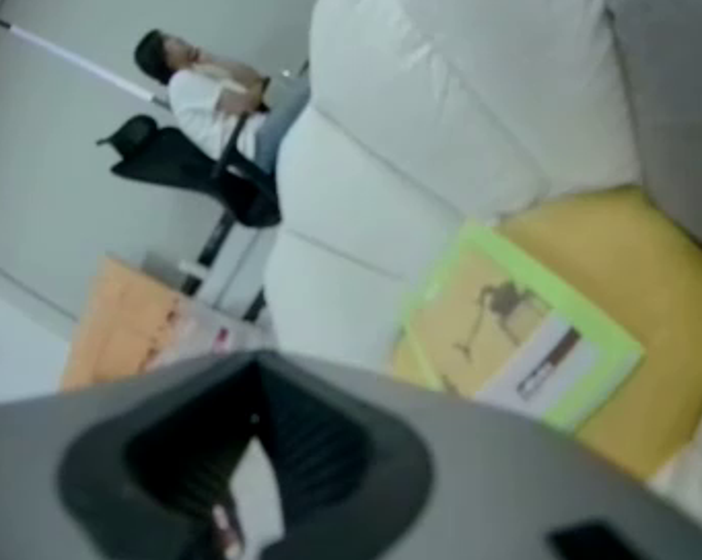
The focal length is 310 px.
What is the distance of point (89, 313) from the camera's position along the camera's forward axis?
53.45 inches

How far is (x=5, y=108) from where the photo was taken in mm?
841

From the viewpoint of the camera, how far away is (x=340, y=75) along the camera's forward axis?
325mm

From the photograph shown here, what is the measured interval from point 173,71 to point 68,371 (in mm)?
1937

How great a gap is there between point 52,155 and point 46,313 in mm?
1057

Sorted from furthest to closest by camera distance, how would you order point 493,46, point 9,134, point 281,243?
1. point 9,134
2. point 281,243
3. point 493,46

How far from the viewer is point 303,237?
488mm

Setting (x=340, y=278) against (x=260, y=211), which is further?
(x=260, y=211)

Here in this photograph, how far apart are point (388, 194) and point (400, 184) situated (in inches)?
0.84

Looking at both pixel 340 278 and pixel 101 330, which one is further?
pixel 101 330

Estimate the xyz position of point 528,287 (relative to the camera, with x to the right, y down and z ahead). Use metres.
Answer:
(0.148, 0.011, 0.264)

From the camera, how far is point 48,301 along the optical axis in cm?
145.2

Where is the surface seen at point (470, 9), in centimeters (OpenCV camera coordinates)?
(11.1, -20.1, 19.2)

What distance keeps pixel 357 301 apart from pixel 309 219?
0.463ft

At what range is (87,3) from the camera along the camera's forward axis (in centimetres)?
77.4

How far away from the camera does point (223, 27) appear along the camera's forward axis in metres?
1.10

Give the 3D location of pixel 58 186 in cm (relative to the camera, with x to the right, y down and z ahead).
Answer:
(-160.6, -45.0, 116.6)

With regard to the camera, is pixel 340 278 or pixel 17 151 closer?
pixel 340 278

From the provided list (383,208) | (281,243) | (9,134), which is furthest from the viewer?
(9,134)

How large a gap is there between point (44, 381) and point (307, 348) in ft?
7.98

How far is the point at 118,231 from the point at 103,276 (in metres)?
0.28

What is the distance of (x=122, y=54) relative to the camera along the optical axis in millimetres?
983

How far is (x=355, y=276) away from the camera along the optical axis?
0.47m
